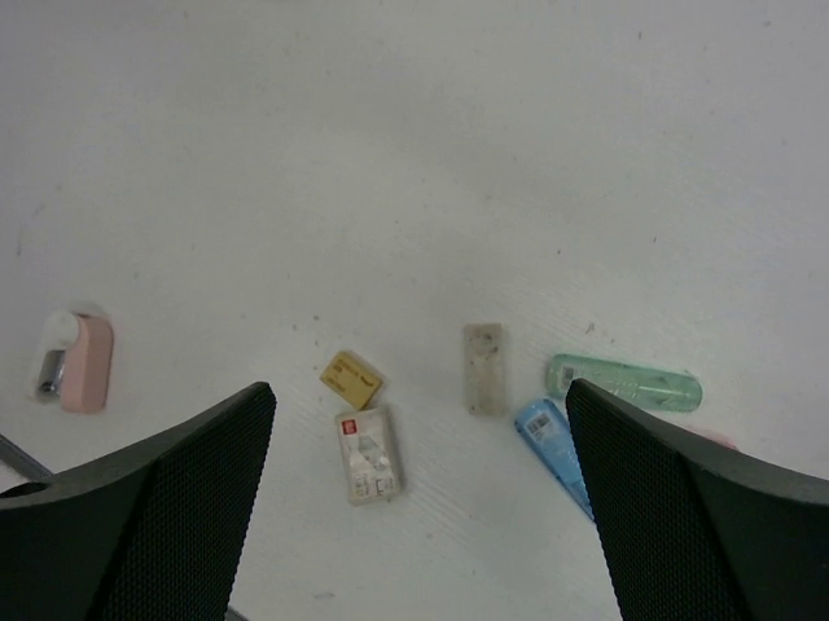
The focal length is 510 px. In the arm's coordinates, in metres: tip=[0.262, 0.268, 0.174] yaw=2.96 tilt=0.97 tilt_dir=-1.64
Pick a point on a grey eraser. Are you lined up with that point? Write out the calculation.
Grey eraser: at (485, 369)
Where the gripper would land if lowered vertically: (465, 371)
Offset right in the image ≈ 0.012 m
Offset up in the image ≈ 0.001 m
Image right, in the arm's axes = (cos(yaw), sin(yaw)) = (cos(2.96), sin(2.96)) = (-0.984, 0.181)
Image up, in the arm's axes = (-sin(yaw), cos(yaw)) = (-0.181, -0.984)
Move = offset right × image right + offset up × image up = 0.012 × (-0.984, 0.181) + 0.001 × (-0.181, -0.984) = (-0.012, 0.001) m
New position = tip + move = (0.262, 0.268) + (-0.012, 0.001) = (0.250, 0.269) m
Distance to move = √((-0.012)² + 0.001²) = 0.012 m
Lined up (within 0.02 m)? 0.012 < 0.02, so yes
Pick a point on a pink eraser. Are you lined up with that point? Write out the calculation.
Pink eraser: at (87, 361)
Where the gripper would land if lowered vertically: (465, 371)
Offset right in the image ≈ -0.243 m
Offset up in the image ≈ 0.005 m
Image right, in the arm's axes = (cos(yaw), sin(yaw)) = (cos(2.96), sin(2.96)) = (-0.984, 0.181)
Image up, in the arm's axes = (-sin(yaw), cos(yaw)) = (-0.181, -0.984)
Move = offset right × image right + offset up × image up = -0.243 × (-0.984, 0.181) + 0.005 × (-0.181, -0.984) = (0.238, -0.049) m
New position = tip + move = (0.262, 0.268) + (0.238, -0.049) = (0.500, 0.219) m
Distance to move = √(0.238² + (-0.049)²) = 0.243 m
Lined up (within 0.02 m)? 0.243 ≥ 0.02, so no
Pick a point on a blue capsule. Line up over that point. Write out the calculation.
Blue capsule: at (555, 437)
Where the gripper would land if lowered vertically: (465, 371)
Offset right in the image ≈ 0.051 m
Offset up in the image ≈ -0.037 m
Image right, in the arm's axes = (cos(yaw), sin(yaw)) = (cos(2.96), sin(2.96)) = (-0.984, 0.181)
Image up, in the arm's axes = (-sin(yaw), cos(yaw)) = (-0.181, -0.984)
Move = offset right × image right + offset up × image up = 0.051 × (-0.984, 0.181) + (-0.037) × (-0.181, -0.984) = (-0.043, 0.046) m
New position = tip + move = (0.262, 0.268) + (-0.043, 0.046) = (0.219, 0.314) m
Distance to move = √((-0.043)² + 0.046²) = 0.063 m
Lined up to begin with (within 0.02 m)? 0.063 ≥ 0.02, so no
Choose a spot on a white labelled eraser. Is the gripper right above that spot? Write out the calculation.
White labelled eraser: at (369, 456)
Where the gripper would land if lowered vertically: (465, 371)
Offset right in the image ≈ -0.056 m
Offset up in the image ≈ -0.050 m
Image right, in the arm's axes = (cos(yaw), sin(yaw)) = (cos(2.96), sin(2.96)) = (-0.984, 0.181)
Image up, in the arm's axes = (-sin(yaw), cos(yaw)) = (-0.181, -0.984)
Move = offset right × image right + offset up × image up = -0.056 × (-0.984, 0.181) + (-0.050) × (-0.181, -0.984) = (0.064, 0.039) m
New position = tip + move = (0.262, 0.268) + (0.064, 0.039) = (0.326, 0.307) m
Distance to move = √(0.064² + 0.039²) = 0.075 m
Lined up (within 0.02 m)? 0.075 ≥ 0.02, so no
